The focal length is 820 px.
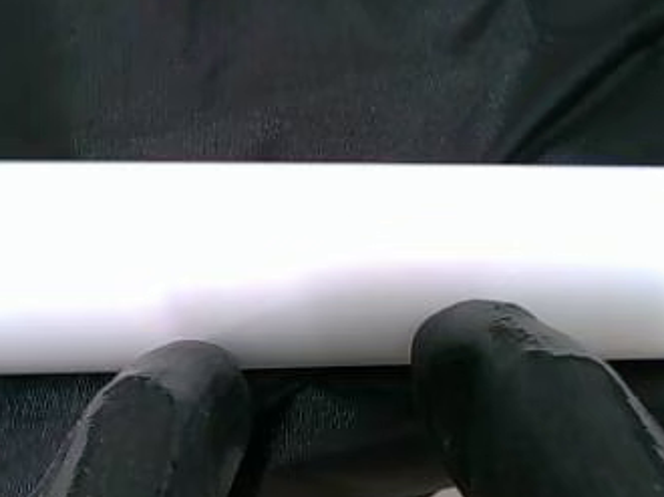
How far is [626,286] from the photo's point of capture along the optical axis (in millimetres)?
111

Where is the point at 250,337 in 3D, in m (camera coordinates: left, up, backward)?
(0.011, -0.012, -0.106)

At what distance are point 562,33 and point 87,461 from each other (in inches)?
4.54

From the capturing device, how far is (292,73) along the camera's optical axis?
5.47 inches

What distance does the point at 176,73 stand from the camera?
0.446 ft

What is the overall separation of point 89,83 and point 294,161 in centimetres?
3.7

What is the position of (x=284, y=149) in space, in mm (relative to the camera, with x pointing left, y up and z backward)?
(8, 16, -131)

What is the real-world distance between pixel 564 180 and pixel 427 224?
0.022m

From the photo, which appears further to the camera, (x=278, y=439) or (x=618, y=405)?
(x=278, y=439)

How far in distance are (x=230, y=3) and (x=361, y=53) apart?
0.025 meters

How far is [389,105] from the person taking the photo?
13.7 cm

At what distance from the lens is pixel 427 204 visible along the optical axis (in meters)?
0.109

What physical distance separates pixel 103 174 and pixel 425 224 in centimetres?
4.3

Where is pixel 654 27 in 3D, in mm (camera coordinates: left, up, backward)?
(-58, 40, -153)

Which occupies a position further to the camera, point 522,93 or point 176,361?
point 522,93

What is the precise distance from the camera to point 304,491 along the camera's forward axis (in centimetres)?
11.4

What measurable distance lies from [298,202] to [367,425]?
0.108ft

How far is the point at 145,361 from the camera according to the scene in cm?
8.6

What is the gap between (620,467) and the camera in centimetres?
6.4

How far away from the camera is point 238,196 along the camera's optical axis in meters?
0.107
